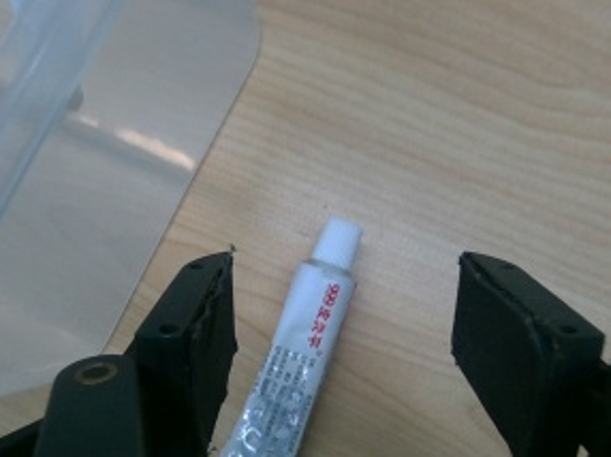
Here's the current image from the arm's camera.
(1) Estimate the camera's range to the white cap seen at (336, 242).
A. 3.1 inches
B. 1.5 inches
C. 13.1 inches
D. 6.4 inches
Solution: D
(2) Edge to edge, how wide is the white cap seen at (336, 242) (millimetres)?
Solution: 13 millimetres
